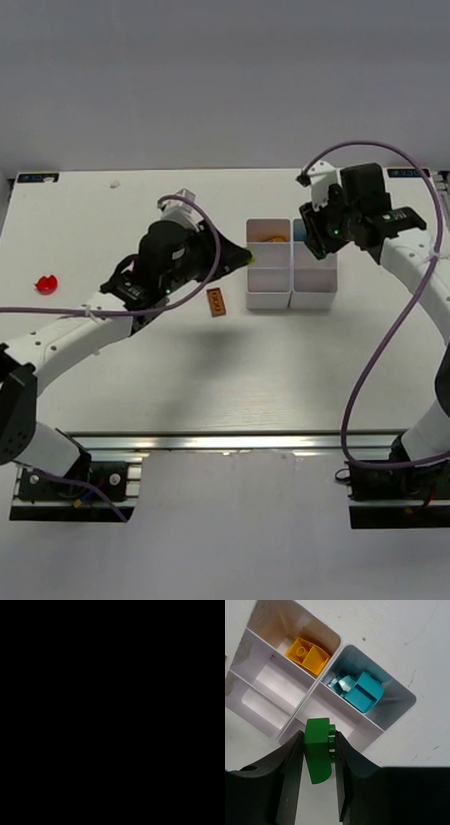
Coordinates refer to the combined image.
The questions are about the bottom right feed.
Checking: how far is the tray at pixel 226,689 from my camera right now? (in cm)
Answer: 23.5 cm
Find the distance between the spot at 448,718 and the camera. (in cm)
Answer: 34.2 cm
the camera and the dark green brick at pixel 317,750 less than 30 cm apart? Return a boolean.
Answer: true
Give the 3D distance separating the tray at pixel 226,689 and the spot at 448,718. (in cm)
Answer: 36.7 cm
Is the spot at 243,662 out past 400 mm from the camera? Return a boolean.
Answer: false
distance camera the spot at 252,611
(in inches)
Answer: 7.2 in
